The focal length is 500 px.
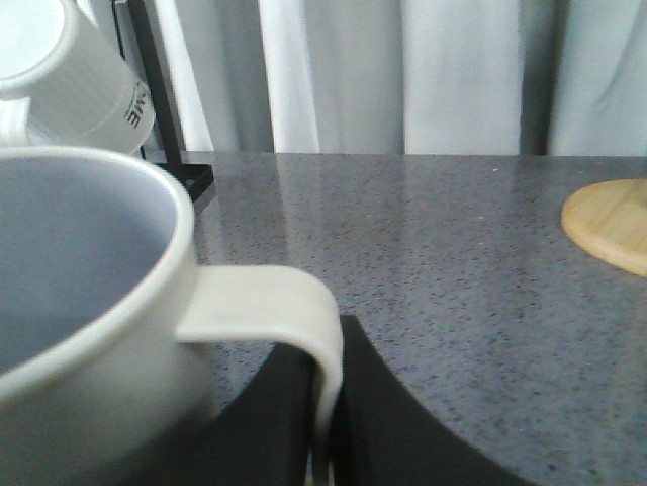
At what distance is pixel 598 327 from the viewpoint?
0.839ft

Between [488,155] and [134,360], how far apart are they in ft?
1.488

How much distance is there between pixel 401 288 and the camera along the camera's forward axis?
29.5 cm

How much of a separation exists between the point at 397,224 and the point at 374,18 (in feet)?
0.714

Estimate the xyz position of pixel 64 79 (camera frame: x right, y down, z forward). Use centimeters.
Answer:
(-14.5, -8.6, 28.4)

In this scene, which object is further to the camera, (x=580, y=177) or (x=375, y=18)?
(x=375, y=18)

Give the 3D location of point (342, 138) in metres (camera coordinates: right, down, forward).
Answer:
(0.023, -0.097, 0.519)

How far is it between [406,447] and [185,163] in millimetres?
477

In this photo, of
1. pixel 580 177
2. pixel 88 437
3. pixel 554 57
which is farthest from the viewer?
pixel 554 57

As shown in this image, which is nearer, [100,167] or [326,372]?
[326,372]

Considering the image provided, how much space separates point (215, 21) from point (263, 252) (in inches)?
11.09

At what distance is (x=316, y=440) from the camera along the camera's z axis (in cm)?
9.0

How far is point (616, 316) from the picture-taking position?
0.863 feet

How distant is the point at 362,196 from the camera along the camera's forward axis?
410 millimetres

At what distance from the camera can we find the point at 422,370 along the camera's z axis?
0.774 ft

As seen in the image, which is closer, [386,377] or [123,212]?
[386,377]

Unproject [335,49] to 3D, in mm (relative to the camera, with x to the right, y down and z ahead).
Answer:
(14, -174, 477)

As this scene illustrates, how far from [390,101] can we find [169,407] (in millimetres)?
454

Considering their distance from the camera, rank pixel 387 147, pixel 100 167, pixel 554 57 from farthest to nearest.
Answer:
pixel 387 147 > pixel 554 57 > pixel 100 167

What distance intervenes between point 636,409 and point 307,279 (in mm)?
190

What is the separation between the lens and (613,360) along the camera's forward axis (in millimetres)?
234

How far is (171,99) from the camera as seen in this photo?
53.6 centimetres

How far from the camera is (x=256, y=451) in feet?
0.206
